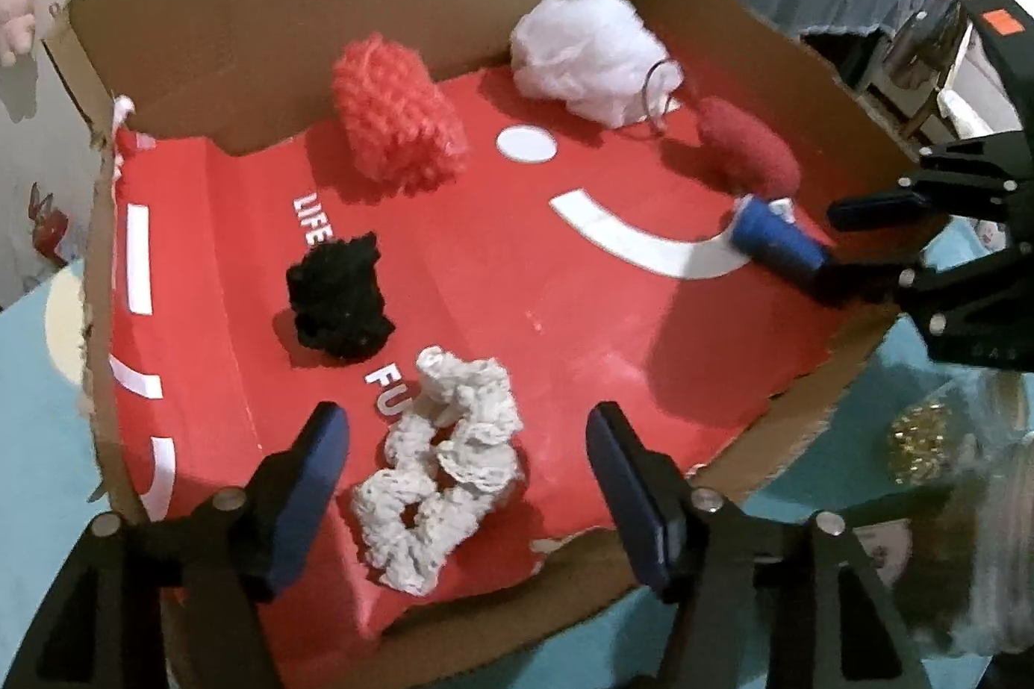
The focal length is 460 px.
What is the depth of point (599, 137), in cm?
24.1
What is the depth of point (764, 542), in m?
0.063
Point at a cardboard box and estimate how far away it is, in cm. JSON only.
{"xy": [247, 8], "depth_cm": 17.2}
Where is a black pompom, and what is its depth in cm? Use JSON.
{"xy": [334, 291], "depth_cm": 14.6}
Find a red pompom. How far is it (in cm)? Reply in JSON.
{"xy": [405, 133], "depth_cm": 18.0}
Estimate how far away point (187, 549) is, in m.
0.062
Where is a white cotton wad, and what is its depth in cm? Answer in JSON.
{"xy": [583, 48], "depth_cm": 20.8}
